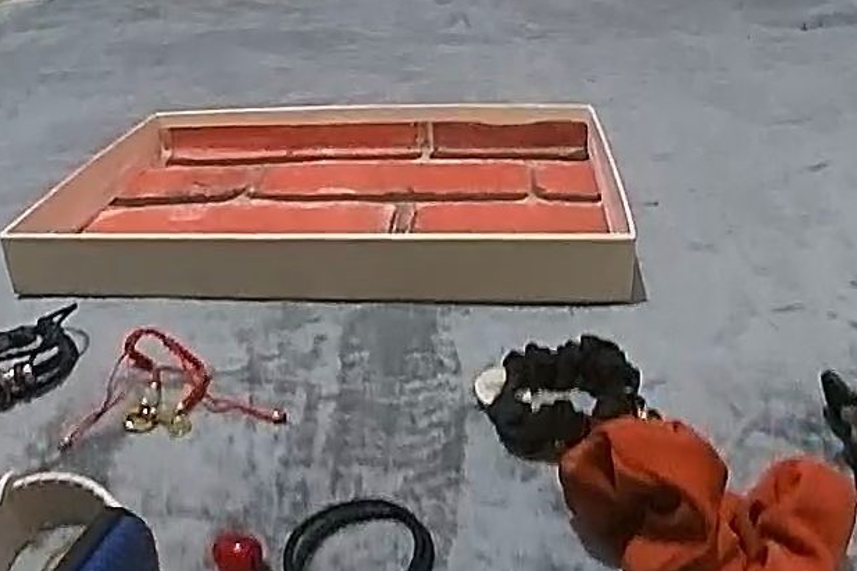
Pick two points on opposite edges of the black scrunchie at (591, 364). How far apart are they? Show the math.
True span ≈ 5.8 cm
Opposite edges: (495, 426), (626, 355)
Span in pixels = √((626 − 495)² + (426 − 355)²) = 149 px
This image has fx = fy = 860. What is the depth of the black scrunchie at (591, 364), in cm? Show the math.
Depth = focal length × true span ÷ span in pixels = 860 × 5.8 ÷ 149 = 33.5 cm
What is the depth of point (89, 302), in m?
0.411
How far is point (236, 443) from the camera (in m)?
0.312
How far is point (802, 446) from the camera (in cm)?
31.7
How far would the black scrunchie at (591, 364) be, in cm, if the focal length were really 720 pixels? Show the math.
Depth = focal length × true span ÷ span in pixels = 720 × 5.8 ÷ 149 = 28.0 cm
